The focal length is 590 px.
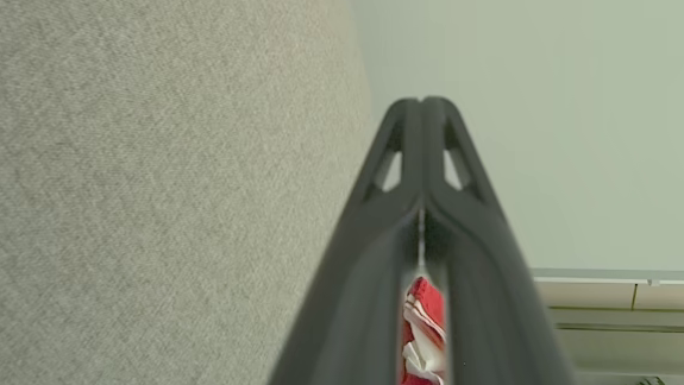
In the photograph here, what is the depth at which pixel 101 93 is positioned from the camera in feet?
0.682

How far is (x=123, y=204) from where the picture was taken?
224mm

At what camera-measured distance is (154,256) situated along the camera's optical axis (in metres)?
0.246

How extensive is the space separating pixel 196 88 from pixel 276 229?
4.79 inches

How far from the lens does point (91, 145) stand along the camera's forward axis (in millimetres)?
204

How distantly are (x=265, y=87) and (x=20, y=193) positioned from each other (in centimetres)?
17.3

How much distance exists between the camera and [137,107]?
0.226 m

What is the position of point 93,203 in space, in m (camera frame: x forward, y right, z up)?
(0.208, -0.083, -0.003)

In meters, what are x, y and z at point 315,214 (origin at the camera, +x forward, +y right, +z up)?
(0.433, -0.017, -0.015)

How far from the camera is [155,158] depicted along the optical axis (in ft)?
0.791

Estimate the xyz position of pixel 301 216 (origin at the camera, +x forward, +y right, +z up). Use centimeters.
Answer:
(40.3, -2.5, -1.5)

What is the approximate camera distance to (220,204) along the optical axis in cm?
29.4

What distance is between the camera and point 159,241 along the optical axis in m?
0.248

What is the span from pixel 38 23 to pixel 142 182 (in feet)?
0.239

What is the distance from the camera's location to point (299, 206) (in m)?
0.397

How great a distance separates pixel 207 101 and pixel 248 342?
0.440ft
